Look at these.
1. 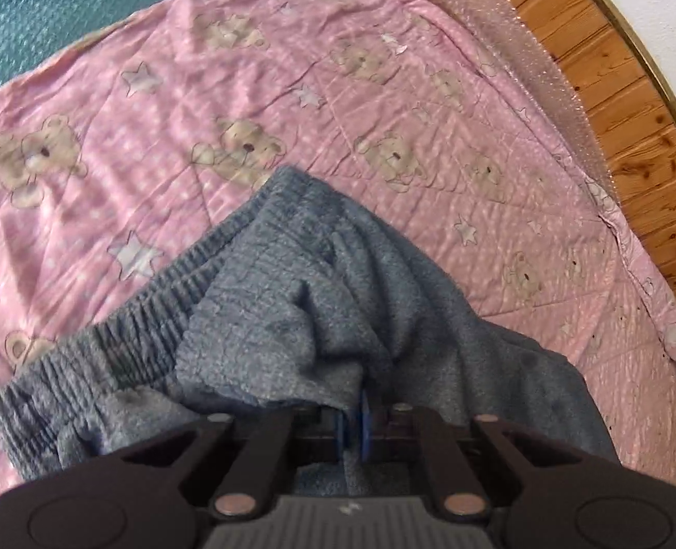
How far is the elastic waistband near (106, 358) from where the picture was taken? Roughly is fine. About 139 mm.
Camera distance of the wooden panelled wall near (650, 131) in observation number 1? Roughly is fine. About 409 mm.
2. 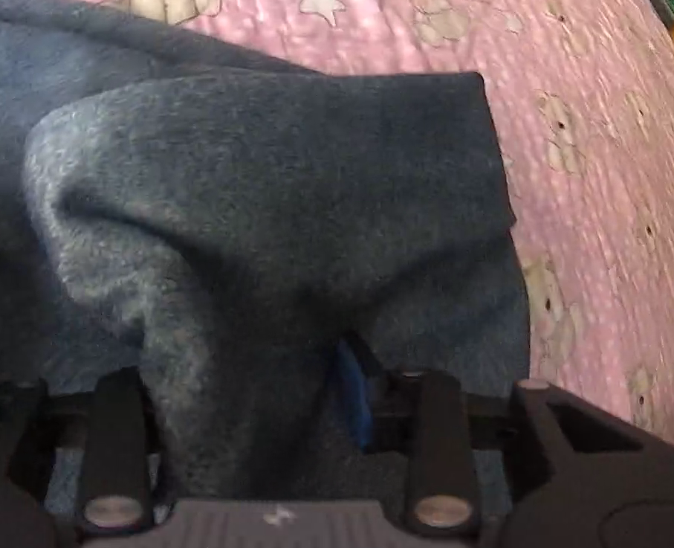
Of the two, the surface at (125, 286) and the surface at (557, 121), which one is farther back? The surface at (557, 121).
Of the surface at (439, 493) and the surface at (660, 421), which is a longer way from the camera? The surface at (660, 421).
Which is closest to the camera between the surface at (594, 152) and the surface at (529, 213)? The surface at (529, 213).
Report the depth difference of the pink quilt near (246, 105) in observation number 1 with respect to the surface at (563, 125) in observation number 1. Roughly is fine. About -199 mm.
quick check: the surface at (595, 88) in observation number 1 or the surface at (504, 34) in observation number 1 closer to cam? The surface at (504, 34) in observation number 1.
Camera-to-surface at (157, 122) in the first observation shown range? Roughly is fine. About 208 mm.
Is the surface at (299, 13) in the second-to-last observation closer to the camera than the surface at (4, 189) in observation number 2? No.
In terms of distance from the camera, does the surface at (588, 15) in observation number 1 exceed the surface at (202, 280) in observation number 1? Yes.
